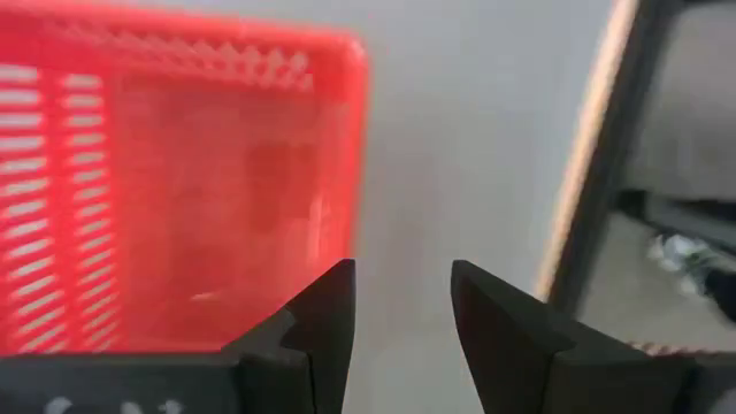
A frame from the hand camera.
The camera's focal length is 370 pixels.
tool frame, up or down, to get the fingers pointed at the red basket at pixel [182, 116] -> You'd move up.
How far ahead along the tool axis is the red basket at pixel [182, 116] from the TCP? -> The red basket at pixel [182, 116] is 70mm ahead.
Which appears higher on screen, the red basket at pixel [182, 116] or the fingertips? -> The red basket at pixel [182, 116] is higher in the camera image.
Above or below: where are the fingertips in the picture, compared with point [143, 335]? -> The fingertips appear above point [143, 335] in the picture.
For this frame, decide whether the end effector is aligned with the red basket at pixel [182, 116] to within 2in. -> no
